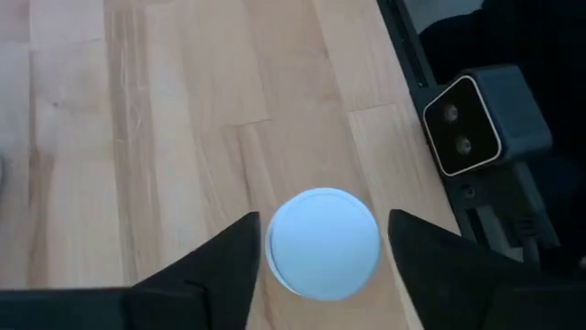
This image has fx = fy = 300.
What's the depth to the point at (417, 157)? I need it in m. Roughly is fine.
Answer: about 0.18 m
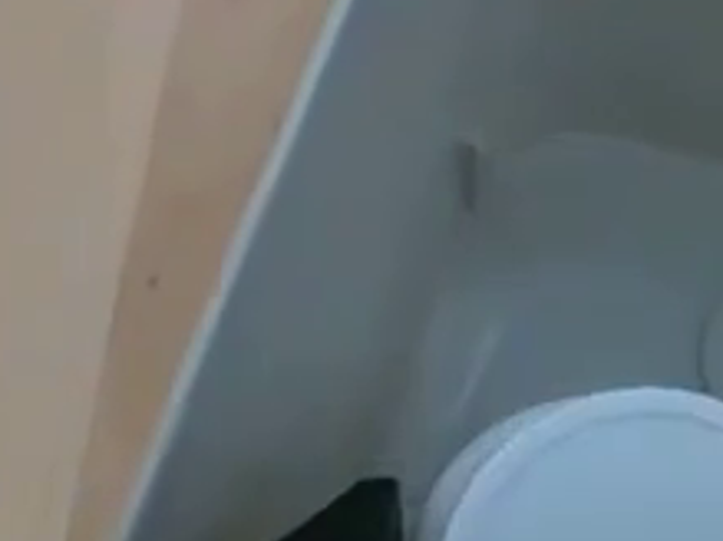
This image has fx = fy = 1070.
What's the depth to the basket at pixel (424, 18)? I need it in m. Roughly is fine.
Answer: about 0.13 m
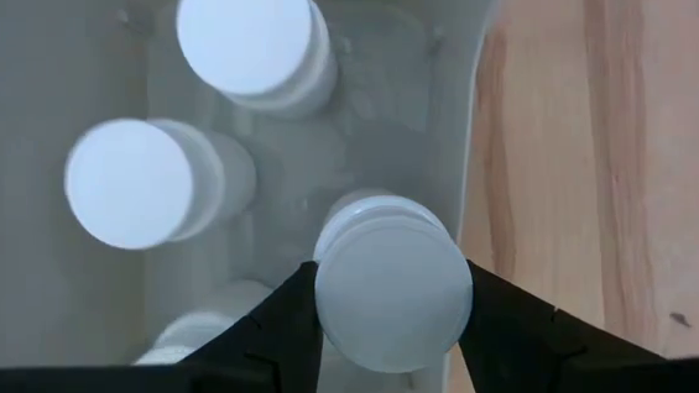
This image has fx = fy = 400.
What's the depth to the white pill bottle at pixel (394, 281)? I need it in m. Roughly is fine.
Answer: about 0.09 m
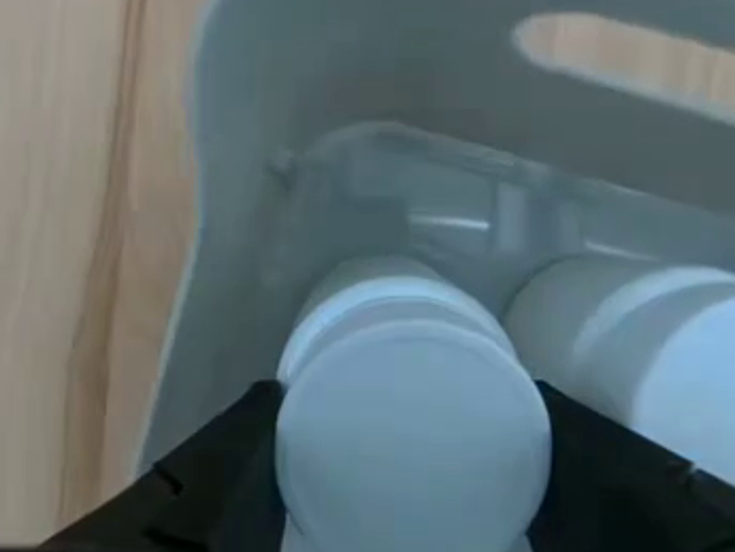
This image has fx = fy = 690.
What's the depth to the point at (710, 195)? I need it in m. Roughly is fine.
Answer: about 0.14 m
